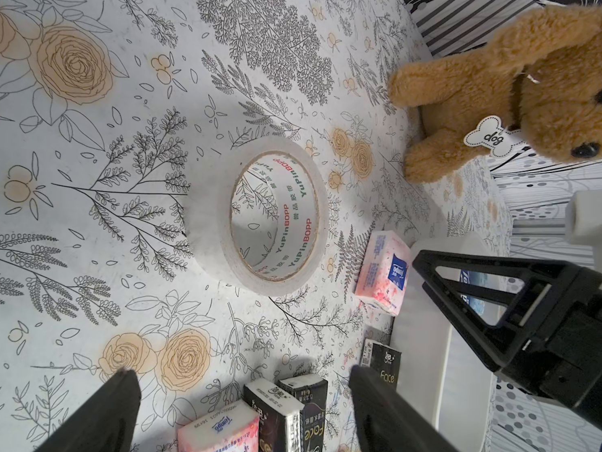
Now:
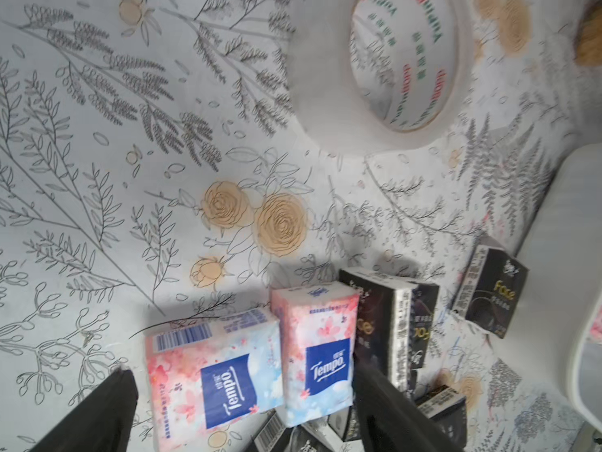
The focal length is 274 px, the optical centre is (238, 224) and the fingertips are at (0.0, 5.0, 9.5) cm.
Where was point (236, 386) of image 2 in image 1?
out of view
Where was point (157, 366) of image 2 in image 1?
out of view
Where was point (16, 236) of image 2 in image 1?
out of view
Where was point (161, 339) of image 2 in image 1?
out of view
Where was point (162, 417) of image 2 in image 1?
out of view
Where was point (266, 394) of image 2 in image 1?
out of view
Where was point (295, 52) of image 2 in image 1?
[191, 205]
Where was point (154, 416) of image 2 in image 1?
out of view
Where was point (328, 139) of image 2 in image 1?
[224, 276]
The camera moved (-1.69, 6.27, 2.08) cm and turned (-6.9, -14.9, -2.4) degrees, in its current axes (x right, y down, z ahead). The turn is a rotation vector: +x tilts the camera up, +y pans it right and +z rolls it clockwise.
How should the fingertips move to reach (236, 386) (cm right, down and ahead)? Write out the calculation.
Match in image 1: out of view, so can't triangulate
Estimated depth ≈ 15.0 cm
Right of the camera ≈ -0.1 cm
Down from the camera ≈ 8.3 cm
Offset = (right, down, depth) − fingertips = (-0.1, 8.3, 15.0) − (0.0, 5.0, 9.5) = (-0.1, 3.3, 5.5) cm
Would closing now pinch that exact spot? no
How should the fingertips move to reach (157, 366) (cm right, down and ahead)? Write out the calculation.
Match in image 1: out of view, so can't triangulate
Estimated depth ≈ 13.5 cm
Right of the camera ≈ -4.0 cm
Down from the camera ≈ 6.5 cm
Offset = (right, down, depth) − fingertips = (-4.0, 6.5, 13.5) − (0.0, 5.0, 9.5) = (-4.0, 1.5, 4.0) cm
Would closing now pinch that exact spot? no
